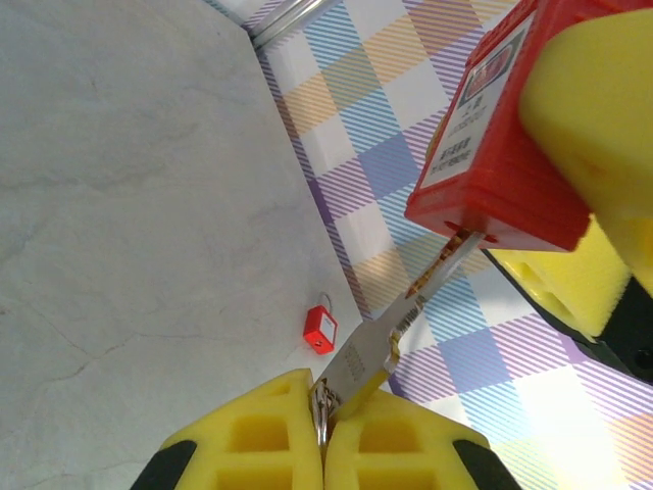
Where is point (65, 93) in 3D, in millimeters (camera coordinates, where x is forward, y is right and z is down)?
(316, -203, -122)

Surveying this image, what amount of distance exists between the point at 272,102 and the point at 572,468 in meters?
0.738

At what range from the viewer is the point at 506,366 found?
62.2cm

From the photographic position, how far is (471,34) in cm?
62.2

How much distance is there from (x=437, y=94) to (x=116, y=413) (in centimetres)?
62.0

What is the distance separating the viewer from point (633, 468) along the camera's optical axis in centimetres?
55.9

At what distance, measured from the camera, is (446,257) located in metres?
0.076

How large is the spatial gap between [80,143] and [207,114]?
0.655 feet

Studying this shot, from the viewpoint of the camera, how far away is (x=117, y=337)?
0.893 feet

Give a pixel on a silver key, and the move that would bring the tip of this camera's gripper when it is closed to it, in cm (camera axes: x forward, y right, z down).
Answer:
(383,342), offset (-1.8, 1.1, -1.7)

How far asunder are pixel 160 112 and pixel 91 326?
9.46 inches

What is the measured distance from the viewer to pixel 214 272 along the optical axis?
1.257 feet

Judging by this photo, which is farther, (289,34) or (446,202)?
(289,34)

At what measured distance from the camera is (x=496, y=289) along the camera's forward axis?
0.623 m

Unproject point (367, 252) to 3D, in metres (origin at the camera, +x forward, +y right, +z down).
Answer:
(0.710, 0.083, 0.011)

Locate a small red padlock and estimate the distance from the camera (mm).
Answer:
(320, 328), 471 mm

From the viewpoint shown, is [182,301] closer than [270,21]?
Yes

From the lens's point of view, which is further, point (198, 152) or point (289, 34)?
point (289, 34)

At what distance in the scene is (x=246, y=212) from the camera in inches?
18.59
